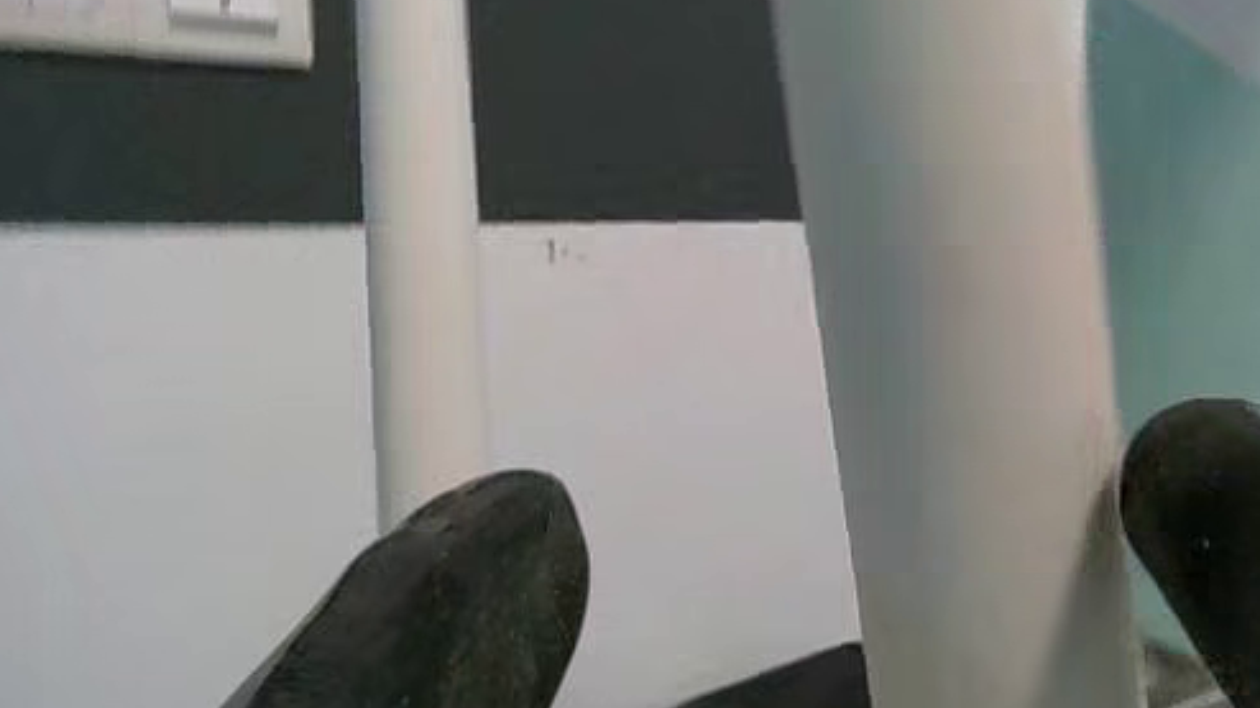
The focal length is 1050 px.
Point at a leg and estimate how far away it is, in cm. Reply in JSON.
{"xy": [939, 269], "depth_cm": 9.4}
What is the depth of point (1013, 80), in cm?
9.4
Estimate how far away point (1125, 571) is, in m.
0.103
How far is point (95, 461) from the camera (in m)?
0.472
